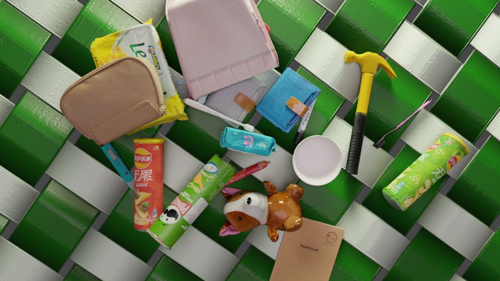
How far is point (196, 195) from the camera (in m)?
0.795
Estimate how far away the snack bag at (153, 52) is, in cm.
83.4
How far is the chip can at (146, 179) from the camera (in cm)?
85.3
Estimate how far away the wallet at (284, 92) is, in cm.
86.1
